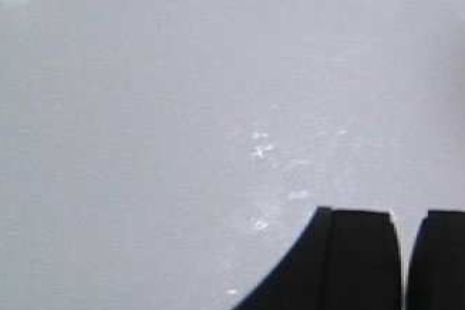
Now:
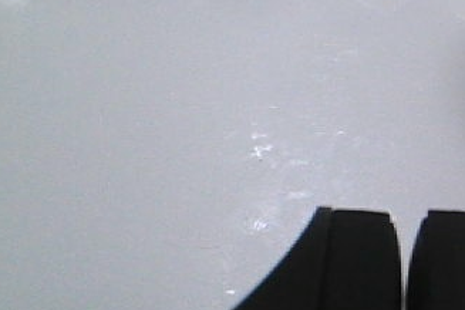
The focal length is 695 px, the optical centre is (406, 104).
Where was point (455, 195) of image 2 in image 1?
[457, 195]
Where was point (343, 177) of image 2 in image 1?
[344, 176]
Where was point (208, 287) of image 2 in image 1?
[209, 288]
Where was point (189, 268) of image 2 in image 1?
[190, 267]
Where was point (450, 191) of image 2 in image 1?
[451, 192]
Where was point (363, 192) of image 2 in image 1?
[364, 192]
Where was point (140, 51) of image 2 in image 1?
[141, 50]
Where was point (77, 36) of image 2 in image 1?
[78, 35]
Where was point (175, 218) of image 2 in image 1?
[176, 217]
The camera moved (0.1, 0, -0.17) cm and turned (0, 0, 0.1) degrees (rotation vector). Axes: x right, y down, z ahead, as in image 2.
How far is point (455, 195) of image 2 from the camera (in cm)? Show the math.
In image 1: (457, 195)
Lens distortion: small
With the camera's turn undone = (457, 195) rotated by (0, 0, -0.1) degrees = (457, 195)
Shift in x = 457 - 455 = 2 px, too small to triangulate
Estimated depth ≈ 45.9 cm
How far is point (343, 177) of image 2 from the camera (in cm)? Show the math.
In image 1: (344, 176)
Lens distortion: small
With the camera's turn undone = (344, 176) rotated by (0, 0, -0.1) degrees = (344, 176)
Shift in x = 344 - 343 = 1 px, too small to triangulate
Estimated depth ≈ 46.6 cm
